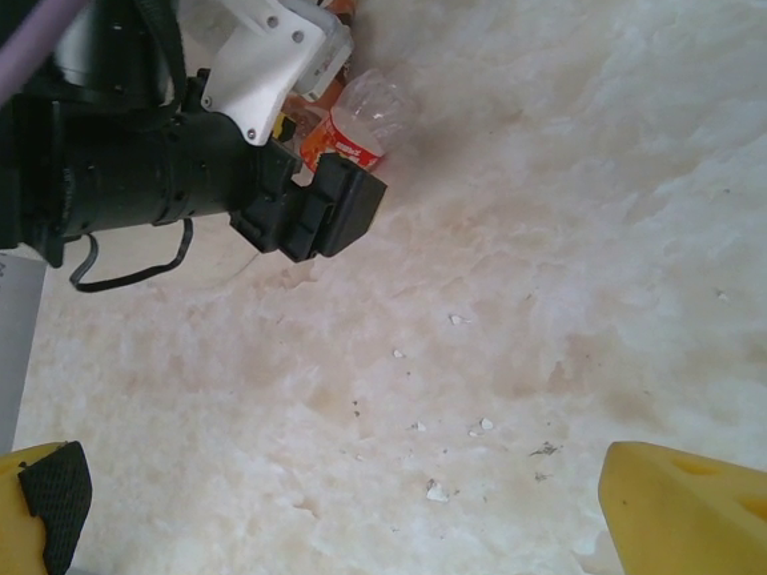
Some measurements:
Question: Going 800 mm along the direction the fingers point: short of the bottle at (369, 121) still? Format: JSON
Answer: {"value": false}

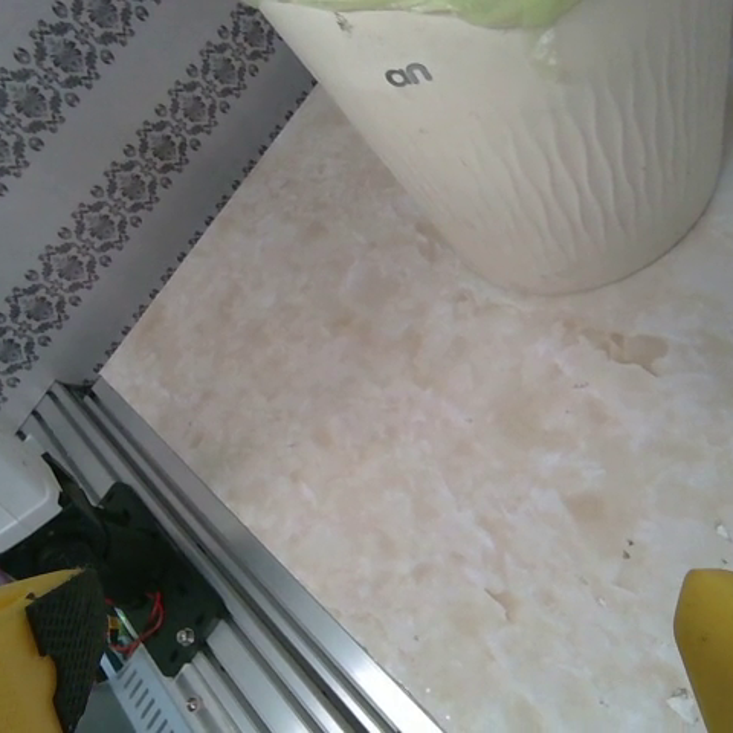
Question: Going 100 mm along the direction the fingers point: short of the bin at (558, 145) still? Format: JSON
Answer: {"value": true}

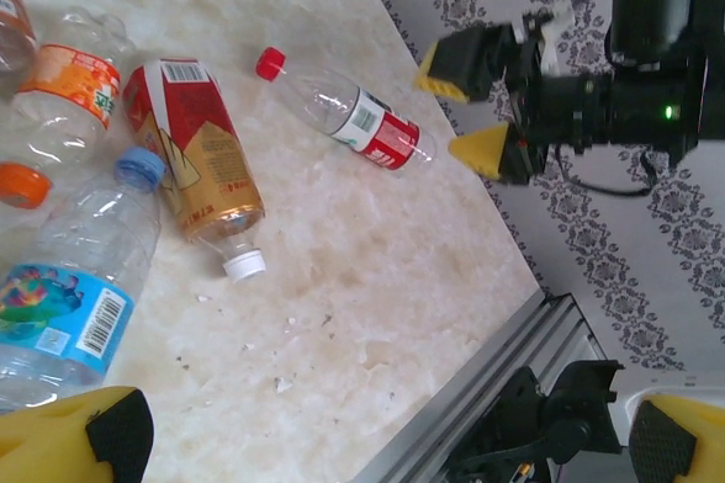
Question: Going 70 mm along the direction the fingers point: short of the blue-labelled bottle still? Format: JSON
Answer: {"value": true}

